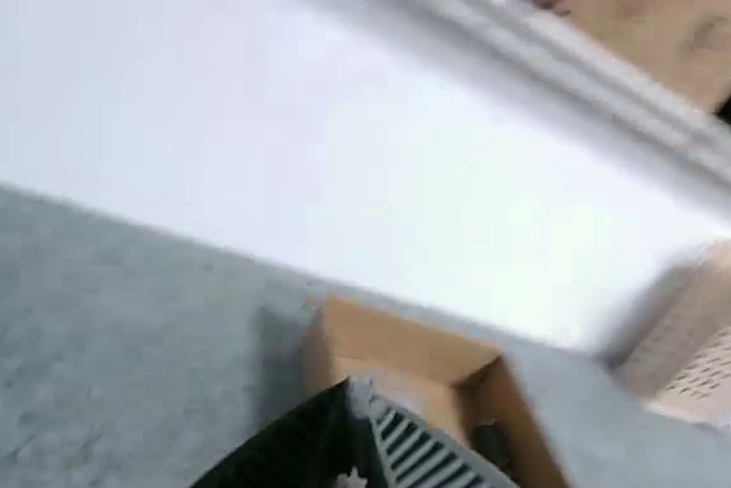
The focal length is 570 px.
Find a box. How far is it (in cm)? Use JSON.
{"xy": [452, 377], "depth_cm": 45.5}
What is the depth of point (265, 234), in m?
0.47
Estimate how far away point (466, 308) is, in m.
0.57
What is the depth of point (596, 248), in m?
0.56
